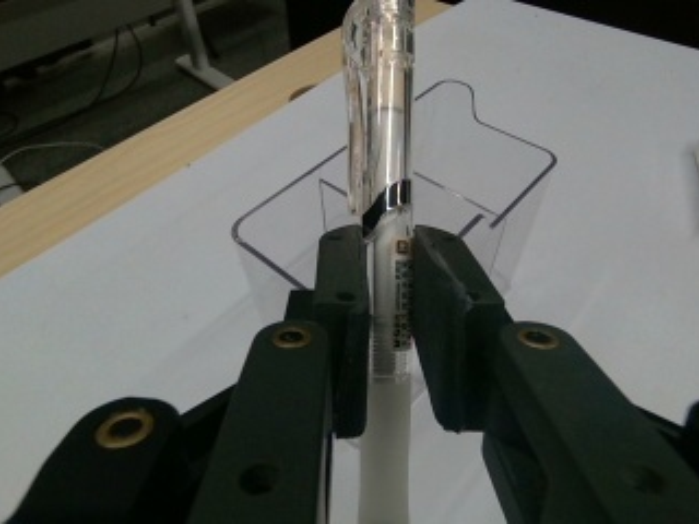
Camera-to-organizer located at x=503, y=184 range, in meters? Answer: 0.224 meters.
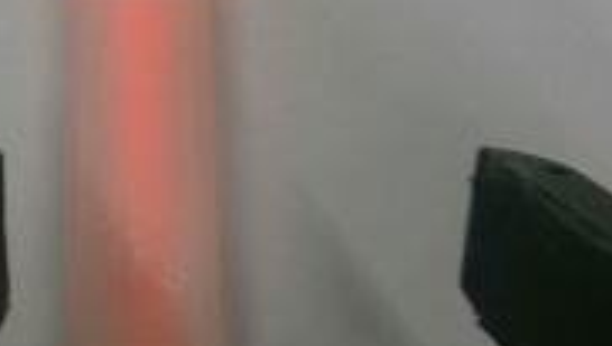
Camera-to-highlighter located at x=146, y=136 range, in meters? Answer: 0.122 meters.
